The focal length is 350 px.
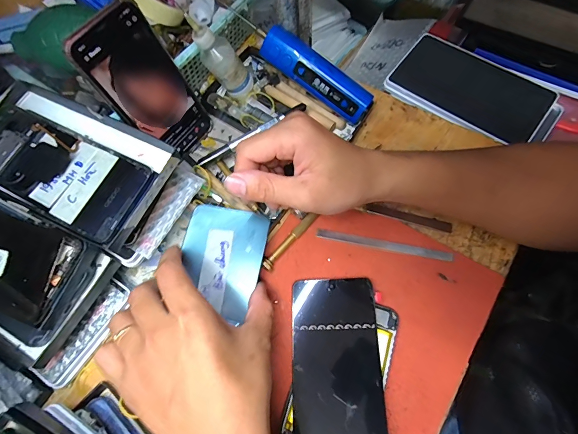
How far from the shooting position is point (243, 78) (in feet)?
1.288

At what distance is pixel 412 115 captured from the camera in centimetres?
40.5

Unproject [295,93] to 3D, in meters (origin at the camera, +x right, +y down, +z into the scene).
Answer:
(0.008, -0.145, 0.414)

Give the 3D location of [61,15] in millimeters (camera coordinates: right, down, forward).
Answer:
(-216, -191, 335)

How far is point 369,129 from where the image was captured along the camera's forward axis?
1.321ft

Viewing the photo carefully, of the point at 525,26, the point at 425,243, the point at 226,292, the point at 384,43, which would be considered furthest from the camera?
the point at 384,43

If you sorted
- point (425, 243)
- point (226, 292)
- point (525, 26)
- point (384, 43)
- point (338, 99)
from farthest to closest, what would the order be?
point (384, 43) > point (525, 26) > point (338, 99) > point (425, 243) > point (226, 292)

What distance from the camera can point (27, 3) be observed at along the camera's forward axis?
1.259ft

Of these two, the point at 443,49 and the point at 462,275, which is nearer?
the point at 462,275

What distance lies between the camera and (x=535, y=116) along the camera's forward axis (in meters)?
0.431

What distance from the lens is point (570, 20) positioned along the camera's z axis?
439 millimetres

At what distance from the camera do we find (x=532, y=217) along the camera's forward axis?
0.303 m

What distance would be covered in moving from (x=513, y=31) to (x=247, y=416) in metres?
0.495

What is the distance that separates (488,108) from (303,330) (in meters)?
0.376

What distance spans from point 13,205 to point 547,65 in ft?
1.869

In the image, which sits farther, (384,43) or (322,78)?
(384,43)

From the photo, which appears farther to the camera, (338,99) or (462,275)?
(338,99)

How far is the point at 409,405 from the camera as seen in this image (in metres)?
0.288

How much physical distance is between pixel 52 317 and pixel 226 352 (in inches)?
6.24

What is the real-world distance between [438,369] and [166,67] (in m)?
0.366

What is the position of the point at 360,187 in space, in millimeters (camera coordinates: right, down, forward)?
(55, -23, 275)

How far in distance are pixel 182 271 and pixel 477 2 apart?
0.496m

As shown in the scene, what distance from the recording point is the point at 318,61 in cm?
37.5
